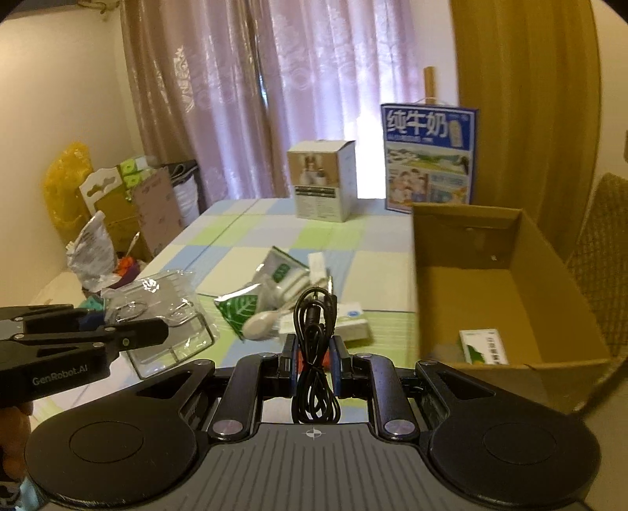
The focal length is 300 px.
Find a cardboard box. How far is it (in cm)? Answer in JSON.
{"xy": [321, 166], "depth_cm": 64.1}
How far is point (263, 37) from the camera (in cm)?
117.6
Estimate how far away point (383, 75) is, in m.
1.208
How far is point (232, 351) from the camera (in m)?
0.422
